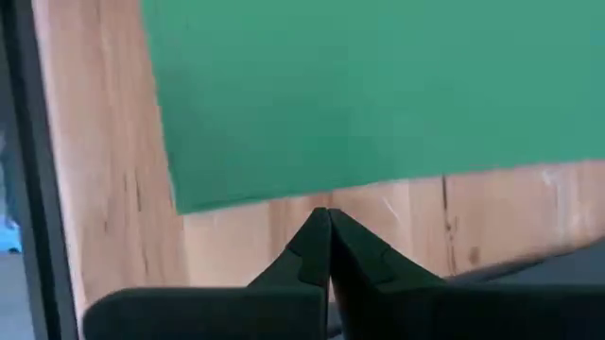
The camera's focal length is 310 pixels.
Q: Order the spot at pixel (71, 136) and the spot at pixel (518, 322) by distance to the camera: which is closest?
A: The spot at pixel (518, 322)
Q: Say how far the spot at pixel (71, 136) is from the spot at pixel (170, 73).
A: About 4.7 cm
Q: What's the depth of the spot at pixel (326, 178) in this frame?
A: About 11.2 cm
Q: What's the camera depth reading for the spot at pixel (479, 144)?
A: About 10.8 cm
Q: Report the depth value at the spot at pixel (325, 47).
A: About 11.0 cm
